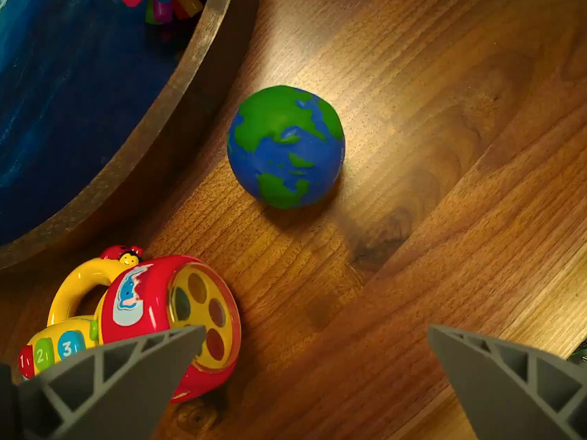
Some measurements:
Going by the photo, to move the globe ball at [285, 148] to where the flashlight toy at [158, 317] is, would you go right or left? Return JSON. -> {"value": "left"}
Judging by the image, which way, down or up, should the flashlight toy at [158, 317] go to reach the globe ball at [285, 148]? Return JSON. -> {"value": "up"}
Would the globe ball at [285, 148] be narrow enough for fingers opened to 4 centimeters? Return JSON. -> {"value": false}
